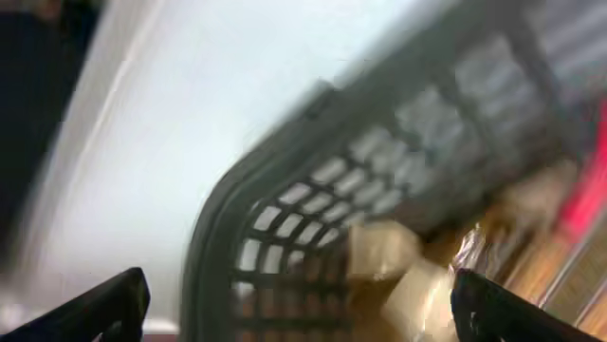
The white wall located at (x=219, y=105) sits 27 cm from the camera.
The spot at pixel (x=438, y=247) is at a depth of 26 cm.
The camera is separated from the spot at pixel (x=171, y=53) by 23 cm.
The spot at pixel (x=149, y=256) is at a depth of 48 cm.
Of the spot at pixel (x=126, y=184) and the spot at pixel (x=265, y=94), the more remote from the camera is the spot at pixel (x=126, y=184).
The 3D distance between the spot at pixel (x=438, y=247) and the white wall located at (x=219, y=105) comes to 22 cm.
